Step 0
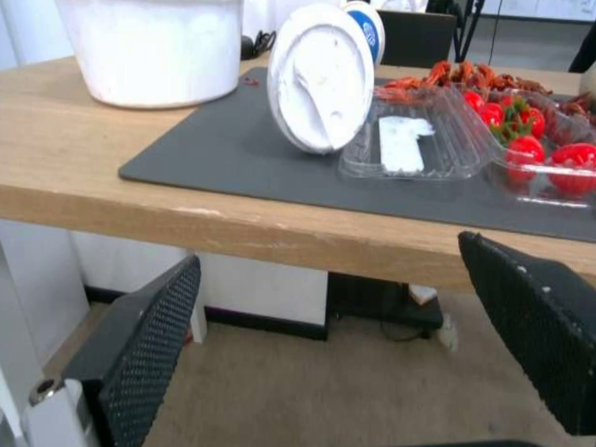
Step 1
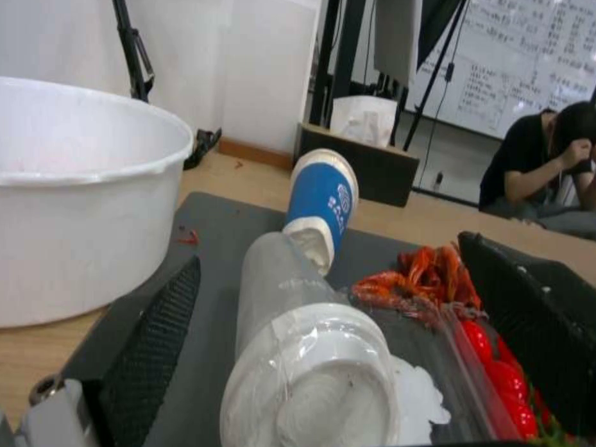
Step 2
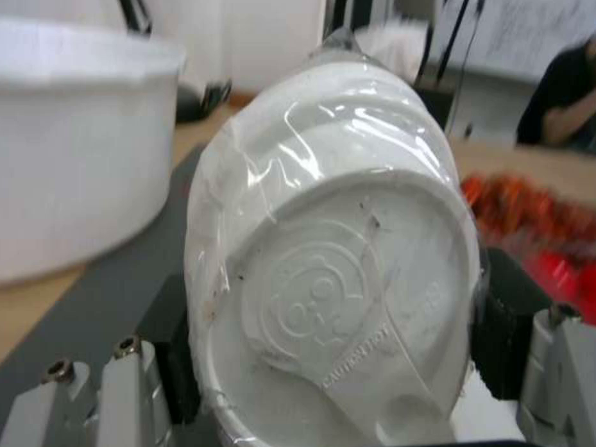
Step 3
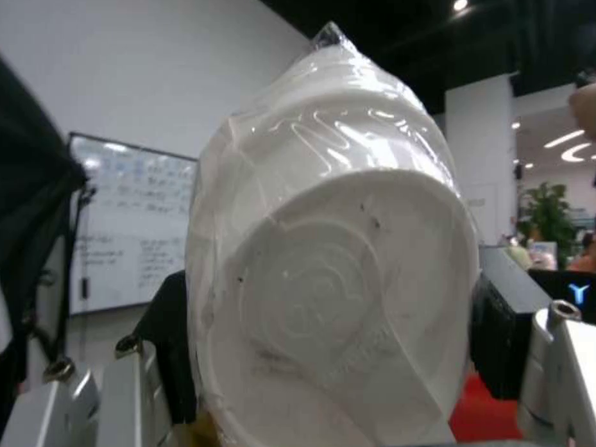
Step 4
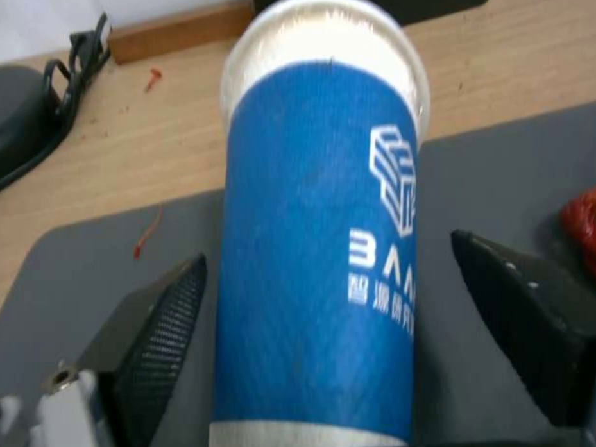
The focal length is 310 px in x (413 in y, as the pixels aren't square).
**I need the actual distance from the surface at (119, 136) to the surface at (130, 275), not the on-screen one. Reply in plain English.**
approx 15.1 cm

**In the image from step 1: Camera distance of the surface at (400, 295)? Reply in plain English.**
Maybe 34.2 cm.

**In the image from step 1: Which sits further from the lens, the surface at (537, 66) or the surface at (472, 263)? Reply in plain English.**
The farther one is the surface at (537, 66).

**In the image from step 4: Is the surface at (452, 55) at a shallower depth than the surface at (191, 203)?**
no

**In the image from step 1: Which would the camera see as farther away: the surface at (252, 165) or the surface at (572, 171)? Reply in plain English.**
That's the surface at (572, 171).

